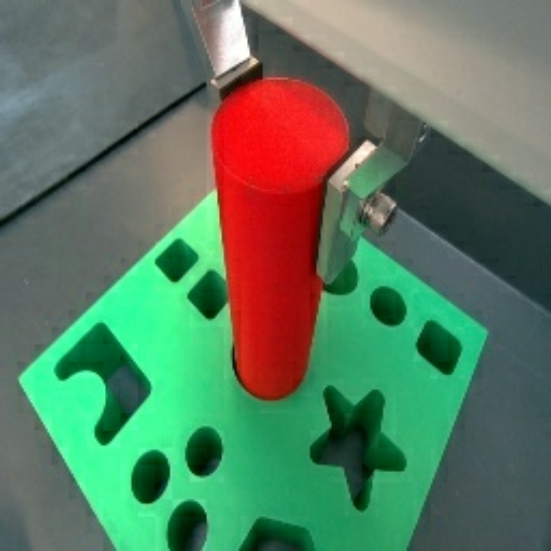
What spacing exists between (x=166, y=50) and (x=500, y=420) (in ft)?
1.560

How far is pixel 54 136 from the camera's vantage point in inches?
14.53

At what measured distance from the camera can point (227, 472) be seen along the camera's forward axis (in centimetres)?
19.3

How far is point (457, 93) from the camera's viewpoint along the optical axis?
0.218 ft

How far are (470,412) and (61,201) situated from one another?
42.3cm

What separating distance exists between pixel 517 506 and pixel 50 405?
315 mm

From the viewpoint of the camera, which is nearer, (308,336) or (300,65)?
(308,336)

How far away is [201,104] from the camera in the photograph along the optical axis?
0.451 meters

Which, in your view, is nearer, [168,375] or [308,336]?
[308,336]

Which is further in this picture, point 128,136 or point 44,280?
point 128,136

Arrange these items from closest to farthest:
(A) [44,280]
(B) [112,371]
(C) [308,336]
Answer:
(C) [308,336], (B) [112,371], (A) [44,280]

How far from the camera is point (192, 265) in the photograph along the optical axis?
0.283 m

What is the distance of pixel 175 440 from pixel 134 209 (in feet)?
0.724

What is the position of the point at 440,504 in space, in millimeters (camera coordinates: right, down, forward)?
(118, 119, 231)

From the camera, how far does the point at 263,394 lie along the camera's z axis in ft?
0.677

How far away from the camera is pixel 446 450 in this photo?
247 mm

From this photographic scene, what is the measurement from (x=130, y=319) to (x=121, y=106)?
25.8 cm

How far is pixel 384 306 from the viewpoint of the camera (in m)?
0.266

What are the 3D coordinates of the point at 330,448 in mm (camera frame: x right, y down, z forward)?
(45, 95, 245)

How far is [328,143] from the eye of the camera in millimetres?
117

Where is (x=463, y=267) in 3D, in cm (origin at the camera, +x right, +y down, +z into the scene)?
(19.0, -0.5, 32.6)

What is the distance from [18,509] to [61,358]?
8.4 cm

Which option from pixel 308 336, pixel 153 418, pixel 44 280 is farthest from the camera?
pixel 44 280
